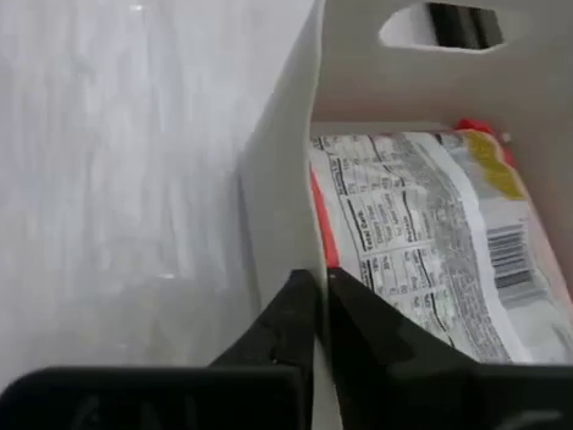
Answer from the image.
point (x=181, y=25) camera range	0.18 metres
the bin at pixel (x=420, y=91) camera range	0.16 metres
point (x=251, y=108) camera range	0.18 metres
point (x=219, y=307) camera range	0.15 metres
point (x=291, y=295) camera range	0.08 metres
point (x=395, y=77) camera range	0.15 metres
